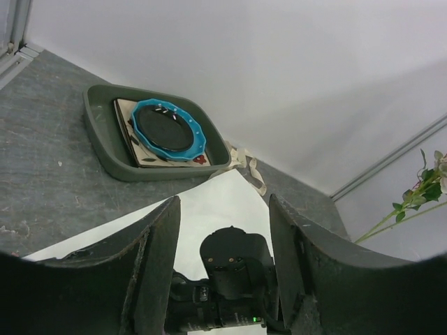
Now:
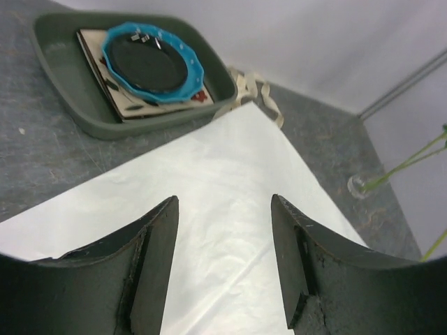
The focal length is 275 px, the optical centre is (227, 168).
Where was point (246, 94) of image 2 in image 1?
[237, 164]
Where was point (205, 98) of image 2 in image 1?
[204, 161]
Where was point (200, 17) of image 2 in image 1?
[207, 102]
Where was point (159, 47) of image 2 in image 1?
[174, 118]
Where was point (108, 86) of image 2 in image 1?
[132, 141]
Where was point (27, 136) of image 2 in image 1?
[63, 168]
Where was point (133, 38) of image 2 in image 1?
[156, 109]
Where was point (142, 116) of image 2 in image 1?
[154, 166]
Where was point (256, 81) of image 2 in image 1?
[246, 155]
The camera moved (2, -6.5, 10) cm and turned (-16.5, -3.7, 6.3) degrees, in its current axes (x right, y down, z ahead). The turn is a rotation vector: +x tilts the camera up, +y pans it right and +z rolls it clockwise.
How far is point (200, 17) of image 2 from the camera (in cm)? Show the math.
Match in image 1: (207, 102)
Lens distortion: small
Corrected for the turn = (207, 102) rotated by (16.5, 3.7, -6.3) degrees = (211, 12)
Shift in x = 211 - 200 = 11 px
Pixels from centre = 211 - 227 = -16 px
Depth = (focal length * move right - pixels from centre * move ahead) / shift = (275 * 2 - (-16) * 10) / 11 = (550 - (-160)) / 11 = 710 / 11 = 64.5 cm
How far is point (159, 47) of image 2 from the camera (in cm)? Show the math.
Match in image 1: (174, 118)
Lens distortion: small
Corrected for the turn = (174, 118) rotated by (16.5, 3.7, -6.3) degrees = (178, 36)
Shift in x = 178 - 159 = 19 px
Pixels from centre = 178 - 227 = -49 px
Depth = (focal length * move right - pixels from centre * move ahead) / shift = (275 * 2 - (-49) * 10) / 19 = (550 - (-490)) / 19 = 1040 / 19 = 54.7 cm
